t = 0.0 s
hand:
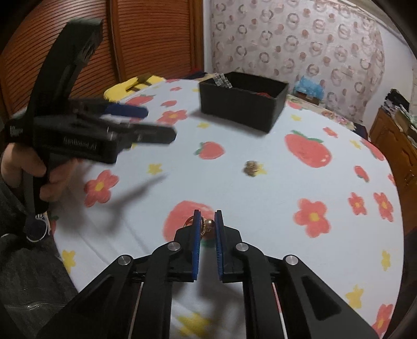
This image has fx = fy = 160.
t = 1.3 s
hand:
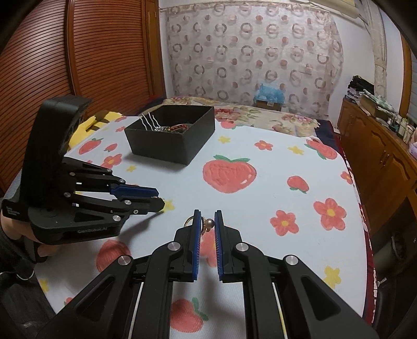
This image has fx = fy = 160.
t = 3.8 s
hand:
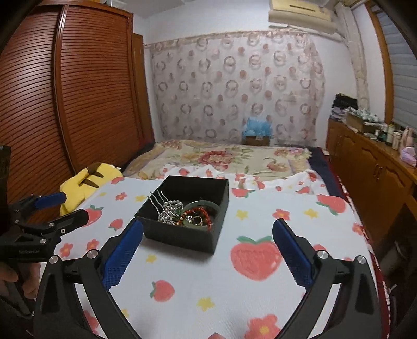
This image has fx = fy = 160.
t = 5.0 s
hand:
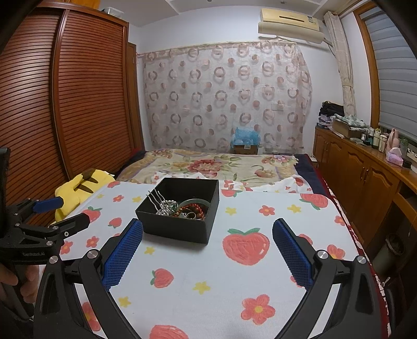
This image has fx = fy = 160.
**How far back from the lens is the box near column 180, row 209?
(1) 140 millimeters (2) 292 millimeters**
2

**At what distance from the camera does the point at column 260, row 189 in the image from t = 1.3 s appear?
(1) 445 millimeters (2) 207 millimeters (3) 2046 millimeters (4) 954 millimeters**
2

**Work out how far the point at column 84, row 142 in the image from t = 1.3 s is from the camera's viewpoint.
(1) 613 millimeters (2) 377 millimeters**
2

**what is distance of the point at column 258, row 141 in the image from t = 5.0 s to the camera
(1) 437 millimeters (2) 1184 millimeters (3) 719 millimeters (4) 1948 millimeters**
4

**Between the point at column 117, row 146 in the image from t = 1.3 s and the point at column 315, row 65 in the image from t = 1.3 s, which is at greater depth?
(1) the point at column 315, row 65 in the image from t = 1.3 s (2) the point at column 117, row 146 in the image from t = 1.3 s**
1

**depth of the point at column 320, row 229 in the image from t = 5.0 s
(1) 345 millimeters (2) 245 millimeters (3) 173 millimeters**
2

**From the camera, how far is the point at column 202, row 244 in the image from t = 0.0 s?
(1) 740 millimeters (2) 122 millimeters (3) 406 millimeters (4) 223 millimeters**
2

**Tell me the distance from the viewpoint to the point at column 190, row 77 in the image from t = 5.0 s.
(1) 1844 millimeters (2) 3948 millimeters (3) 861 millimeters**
1

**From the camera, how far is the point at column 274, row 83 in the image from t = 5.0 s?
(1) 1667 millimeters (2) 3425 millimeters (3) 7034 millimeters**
1

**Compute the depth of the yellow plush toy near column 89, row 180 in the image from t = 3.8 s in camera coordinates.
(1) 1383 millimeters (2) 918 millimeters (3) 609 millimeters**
3

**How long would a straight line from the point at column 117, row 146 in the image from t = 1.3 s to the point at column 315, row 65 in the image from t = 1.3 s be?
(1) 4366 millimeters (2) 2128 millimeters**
2

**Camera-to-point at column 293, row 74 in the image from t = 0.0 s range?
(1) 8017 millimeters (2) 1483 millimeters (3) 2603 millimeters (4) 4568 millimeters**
2

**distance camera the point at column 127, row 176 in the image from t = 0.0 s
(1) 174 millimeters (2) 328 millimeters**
1

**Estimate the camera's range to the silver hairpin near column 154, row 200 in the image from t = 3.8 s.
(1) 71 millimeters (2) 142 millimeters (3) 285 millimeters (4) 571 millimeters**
3

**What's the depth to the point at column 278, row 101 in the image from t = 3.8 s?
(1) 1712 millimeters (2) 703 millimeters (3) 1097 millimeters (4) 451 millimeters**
1

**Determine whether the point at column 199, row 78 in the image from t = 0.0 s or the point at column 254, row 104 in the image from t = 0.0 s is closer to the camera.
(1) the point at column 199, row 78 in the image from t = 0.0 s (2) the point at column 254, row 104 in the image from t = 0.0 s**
2

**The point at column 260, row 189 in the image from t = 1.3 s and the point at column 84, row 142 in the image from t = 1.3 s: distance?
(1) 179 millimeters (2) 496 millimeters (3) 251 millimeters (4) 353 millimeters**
2

